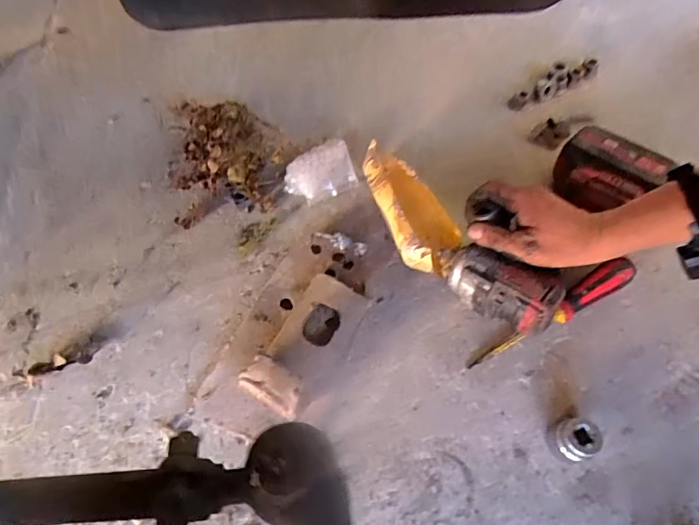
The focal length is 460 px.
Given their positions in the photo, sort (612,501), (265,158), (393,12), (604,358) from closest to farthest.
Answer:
(393,12) < (612,501) < (604,358) < (265,158)

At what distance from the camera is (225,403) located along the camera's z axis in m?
0.492

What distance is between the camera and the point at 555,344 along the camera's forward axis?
51.8cm

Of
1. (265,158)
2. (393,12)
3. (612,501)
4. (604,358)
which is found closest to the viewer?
(393,12)

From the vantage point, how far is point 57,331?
544 mm

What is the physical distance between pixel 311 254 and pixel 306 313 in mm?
85

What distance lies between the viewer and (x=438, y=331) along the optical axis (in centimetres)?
53.2

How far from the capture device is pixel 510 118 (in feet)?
2.214

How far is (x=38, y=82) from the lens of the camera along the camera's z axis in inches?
29.35

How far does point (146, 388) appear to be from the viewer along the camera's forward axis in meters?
0.511

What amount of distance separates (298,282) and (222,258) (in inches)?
4.37

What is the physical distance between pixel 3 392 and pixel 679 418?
0.730m

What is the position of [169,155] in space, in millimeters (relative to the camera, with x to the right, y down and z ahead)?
(-262, -155, 654)

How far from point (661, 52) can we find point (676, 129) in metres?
0.144

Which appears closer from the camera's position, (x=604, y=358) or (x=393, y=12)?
(x=393, y=12)

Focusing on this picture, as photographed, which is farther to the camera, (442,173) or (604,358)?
(442,173)

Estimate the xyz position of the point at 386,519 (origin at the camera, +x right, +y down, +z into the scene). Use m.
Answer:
(0.035, 0.248, 0.444)

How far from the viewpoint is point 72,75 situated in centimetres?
74.4

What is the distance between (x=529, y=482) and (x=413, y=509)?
0.115 metres

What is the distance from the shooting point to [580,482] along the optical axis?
1.485 feet

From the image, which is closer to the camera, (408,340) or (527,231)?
(527,231)

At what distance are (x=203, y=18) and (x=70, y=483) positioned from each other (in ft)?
1.173

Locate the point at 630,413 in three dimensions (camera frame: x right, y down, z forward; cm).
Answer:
(28.7, 15.4, 48.1)
